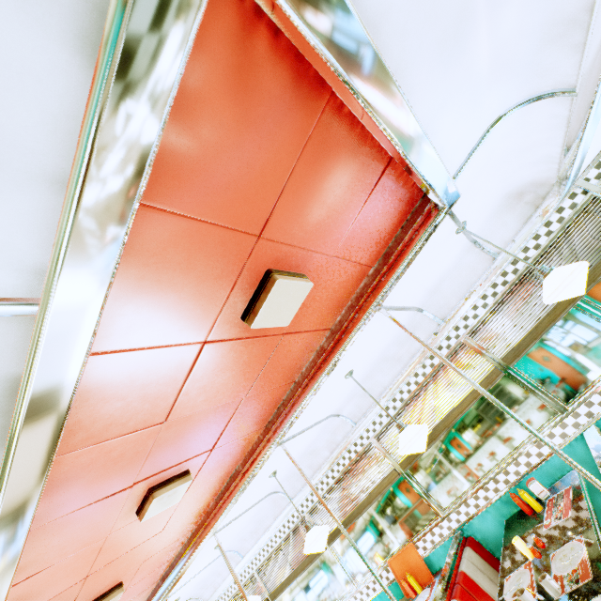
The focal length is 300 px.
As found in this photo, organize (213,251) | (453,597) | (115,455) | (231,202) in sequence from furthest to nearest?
(453,597), (115,455), (213,251), (231,202)

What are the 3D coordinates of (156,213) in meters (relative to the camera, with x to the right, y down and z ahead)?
(-0.50, -0.30, 1.04)

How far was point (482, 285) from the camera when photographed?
357 cm

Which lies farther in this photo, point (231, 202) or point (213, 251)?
point (213, 251)

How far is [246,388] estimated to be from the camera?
2324 millimetres

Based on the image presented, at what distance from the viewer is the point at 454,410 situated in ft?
12.5

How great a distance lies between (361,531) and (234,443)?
317 cm

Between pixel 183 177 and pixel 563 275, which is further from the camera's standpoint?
pixel 563 275

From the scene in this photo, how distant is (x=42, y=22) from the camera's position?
22.1 inches

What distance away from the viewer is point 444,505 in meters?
3.91

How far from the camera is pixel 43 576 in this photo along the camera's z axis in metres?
2.08

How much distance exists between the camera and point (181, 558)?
398 centimetres

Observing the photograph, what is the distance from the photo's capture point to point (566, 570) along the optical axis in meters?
2.15

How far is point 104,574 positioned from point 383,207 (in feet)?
13.3

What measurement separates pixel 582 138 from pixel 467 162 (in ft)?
2.74

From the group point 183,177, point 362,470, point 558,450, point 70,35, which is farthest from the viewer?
point 362,470

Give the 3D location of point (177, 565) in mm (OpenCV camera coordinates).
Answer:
(-1641, 3552, 4023)

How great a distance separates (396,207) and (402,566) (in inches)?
189

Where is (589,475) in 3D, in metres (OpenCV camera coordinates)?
(1.87, 1.13, 1.95)

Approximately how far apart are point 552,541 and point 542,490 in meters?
0.73

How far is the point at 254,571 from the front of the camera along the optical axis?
5855mm

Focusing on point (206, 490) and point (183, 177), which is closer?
point (183, 177)

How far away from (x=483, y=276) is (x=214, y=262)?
339 cm
